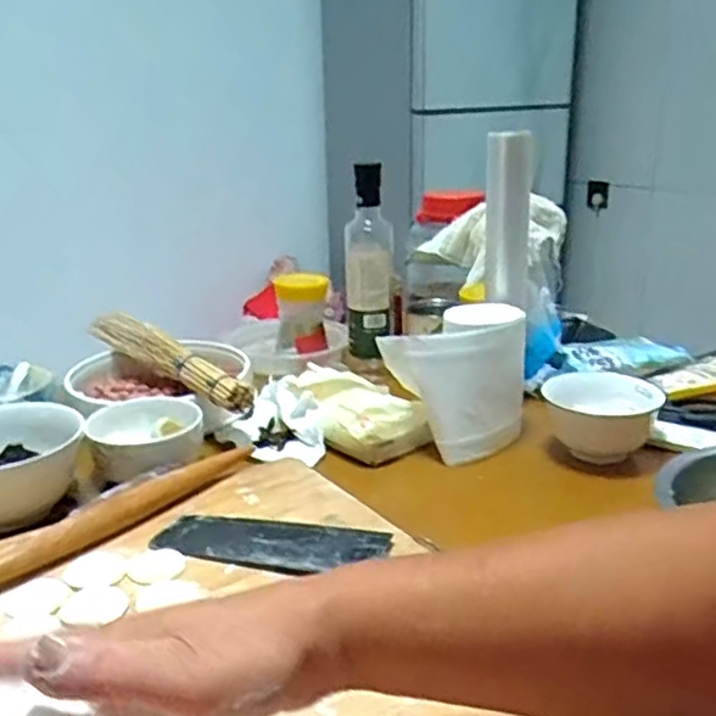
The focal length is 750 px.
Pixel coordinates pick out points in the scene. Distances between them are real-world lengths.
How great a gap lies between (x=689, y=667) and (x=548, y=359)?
0.663m

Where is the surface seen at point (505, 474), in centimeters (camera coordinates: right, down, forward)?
(14.2, 11.2, 71.7)

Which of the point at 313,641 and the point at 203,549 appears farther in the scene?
the point at 203,549

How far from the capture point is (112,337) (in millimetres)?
938

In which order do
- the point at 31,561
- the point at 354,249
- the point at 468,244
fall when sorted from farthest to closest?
the point at 468,244 > the point at 354,249 > the point at 31,561

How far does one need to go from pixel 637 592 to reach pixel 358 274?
66.2 cm

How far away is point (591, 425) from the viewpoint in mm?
693

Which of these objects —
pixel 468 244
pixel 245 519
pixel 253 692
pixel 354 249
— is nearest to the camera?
pixel 253 692

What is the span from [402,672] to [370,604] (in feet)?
0.119

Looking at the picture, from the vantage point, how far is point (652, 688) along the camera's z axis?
0.996 ft

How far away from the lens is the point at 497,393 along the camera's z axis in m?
0.742

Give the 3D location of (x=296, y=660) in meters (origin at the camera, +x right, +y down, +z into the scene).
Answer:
(-0.026, 0.127, 0.313)

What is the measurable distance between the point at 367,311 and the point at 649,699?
26.56 inches

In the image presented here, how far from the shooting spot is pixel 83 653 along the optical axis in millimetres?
289

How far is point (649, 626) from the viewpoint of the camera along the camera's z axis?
298 millimetres

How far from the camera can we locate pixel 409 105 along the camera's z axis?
2.650 metres

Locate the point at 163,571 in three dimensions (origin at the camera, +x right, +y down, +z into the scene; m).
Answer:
(-0.140, 0.154, 0.537)

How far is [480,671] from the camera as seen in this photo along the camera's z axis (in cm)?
32.1

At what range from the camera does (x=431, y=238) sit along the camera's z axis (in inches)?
45.13

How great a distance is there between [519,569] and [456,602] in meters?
0.030

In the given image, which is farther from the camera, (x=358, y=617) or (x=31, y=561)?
(x=31, y=561)

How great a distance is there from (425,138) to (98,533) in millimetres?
2479
